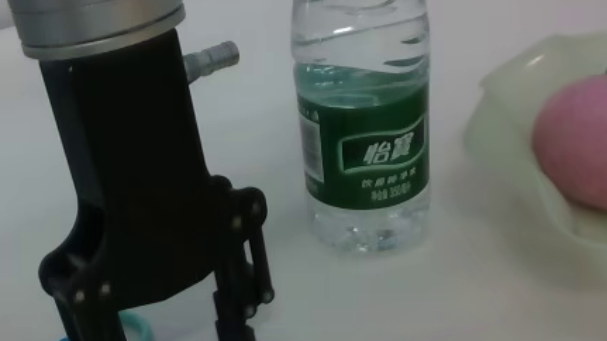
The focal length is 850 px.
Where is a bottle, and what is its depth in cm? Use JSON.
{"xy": [359, 9], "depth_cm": 35.1}
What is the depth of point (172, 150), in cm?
28.4
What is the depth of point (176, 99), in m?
0.279
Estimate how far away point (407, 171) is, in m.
0.387
